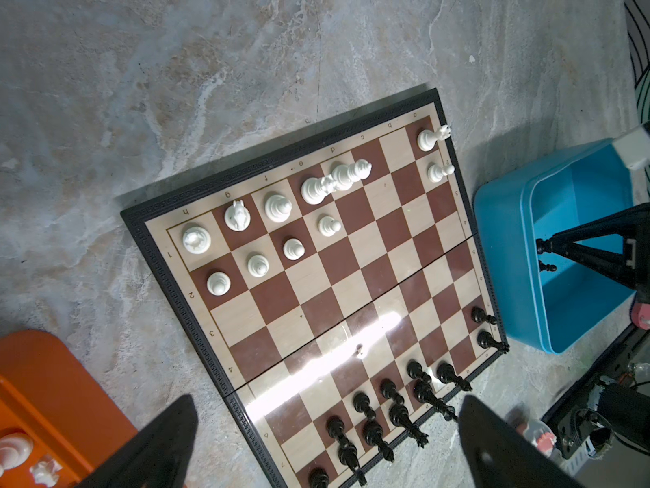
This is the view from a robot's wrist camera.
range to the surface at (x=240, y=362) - 8 inches
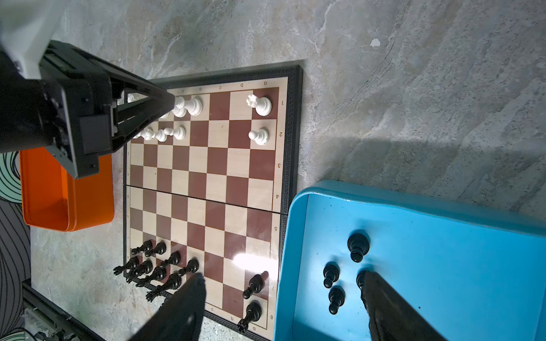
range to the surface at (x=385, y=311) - 3 inches
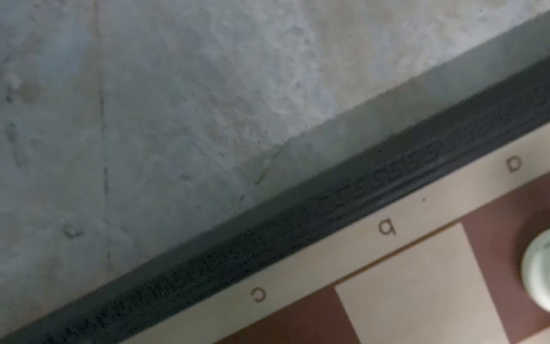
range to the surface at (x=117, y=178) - 4 inches
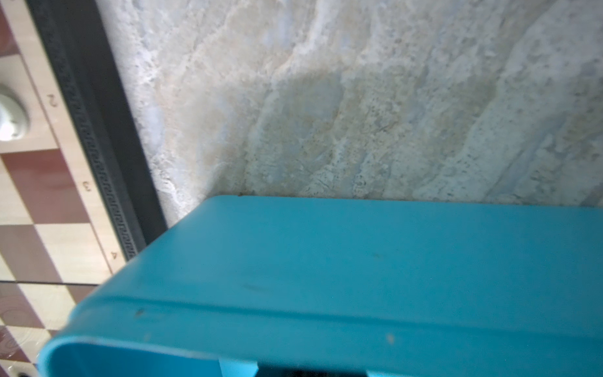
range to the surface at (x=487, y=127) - 3 inches
